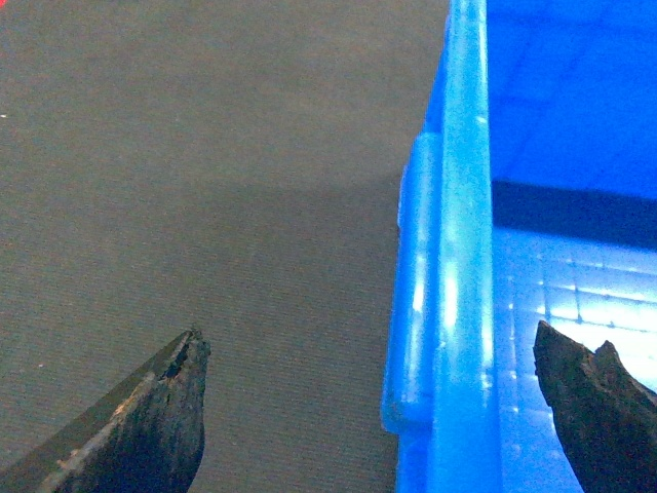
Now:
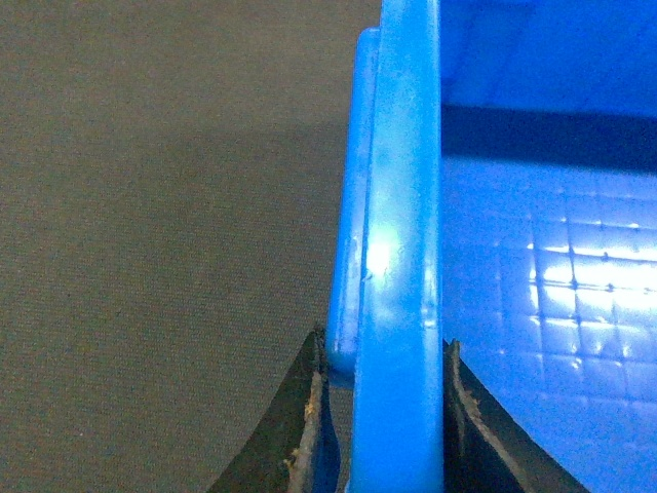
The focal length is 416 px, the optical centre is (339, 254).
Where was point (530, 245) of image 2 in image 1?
[542, 310]
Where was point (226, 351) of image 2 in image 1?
[258, 392]
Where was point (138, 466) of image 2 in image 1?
out of view
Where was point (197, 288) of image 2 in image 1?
[234, 330]
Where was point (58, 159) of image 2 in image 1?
[113, 204]
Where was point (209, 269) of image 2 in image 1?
[246, 314]
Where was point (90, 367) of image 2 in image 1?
hidden
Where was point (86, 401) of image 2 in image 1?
hidden
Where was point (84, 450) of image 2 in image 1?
hidden
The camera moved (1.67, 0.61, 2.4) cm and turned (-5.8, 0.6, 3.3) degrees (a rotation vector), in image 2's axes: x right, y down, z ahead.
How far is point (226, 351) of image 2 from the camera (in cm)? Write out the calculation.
Match in image 1: (258, 392)
Lens distortion: small
With the camera's turn undone = (258, 392) rotated by (5.8, -0.6, -3.3) degrees = (263, 351)
Shift in x = 263 - 226 = 37 px
Pixels from centre = 263 - 339 = -76 px
Depth = (focal length · move right - pixels from centre · move ahead) / shift = (416 · 1.67 - (-76) · 2.4) / 37 = (694.72 - (-182.4)) / 37 = 877.12 / 37 = 23.7 cm
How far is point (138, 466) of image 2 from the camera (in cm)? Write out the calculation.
Match in image 1: out of view, so can't triangulate
Depth by eye ≈ 21.4 cm
